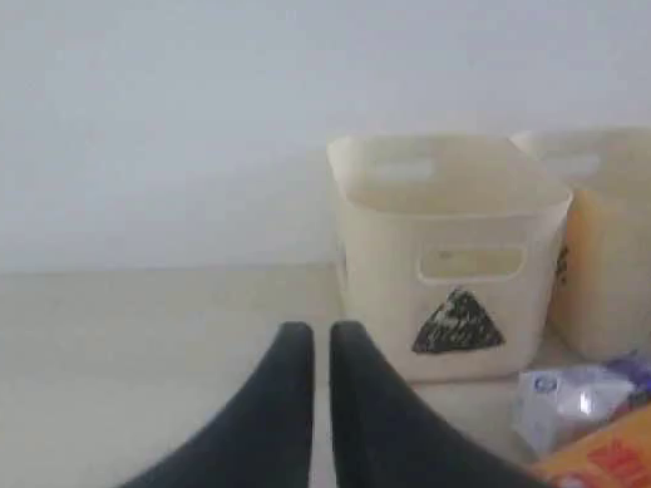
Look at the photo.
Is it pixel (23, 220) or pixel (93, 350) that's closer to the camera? pixel (93, 350)
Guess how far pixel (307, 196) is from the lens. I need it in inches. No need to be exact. 27
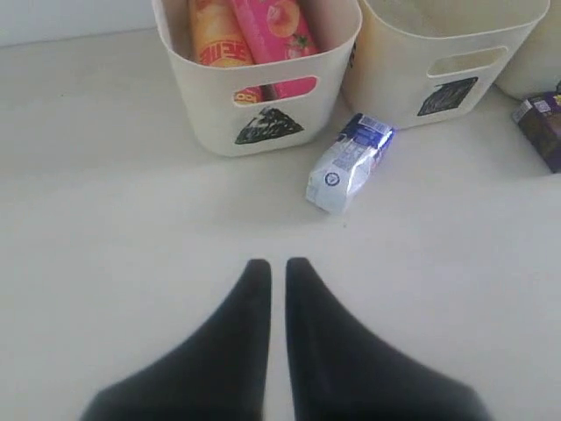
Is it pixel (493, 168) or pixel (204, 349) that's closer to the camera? pixel (204, 349)
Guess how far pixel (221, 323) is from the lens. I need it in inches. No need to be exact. 3
